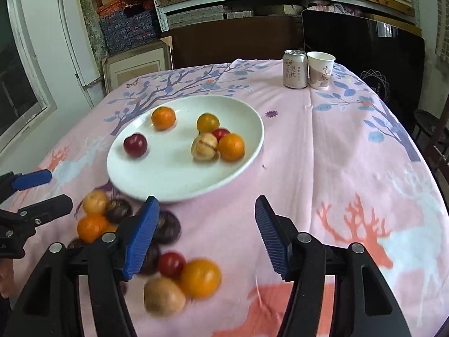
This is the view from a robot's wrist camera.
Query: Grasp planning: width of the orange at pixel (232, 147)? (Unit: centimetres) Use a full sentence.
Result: From the image, the width of the orange at pixel (232, 147) is estimated at 3.5 cm.
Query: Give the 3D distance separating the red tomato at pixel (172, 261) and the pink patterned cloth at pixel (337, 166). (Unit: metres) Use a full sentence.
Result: The real-world distance between the red tomato at pixel (172, 261) and the pink patterned cloth at pixel (337, 166) is approximately 0.238 m.
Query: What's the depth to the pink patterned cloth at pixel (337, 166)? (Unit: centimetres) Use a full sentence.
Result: From where the picture was taken, the pink patterned cloth at pixel (337, 166) is about 22.6 cm away.
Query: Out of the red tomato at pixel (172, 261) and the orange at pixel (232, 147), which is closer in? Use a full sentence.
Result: Of the red tomato at pixel (172, 261) and the orange at pixel (232, 147), the camera is closer to the red tomato.
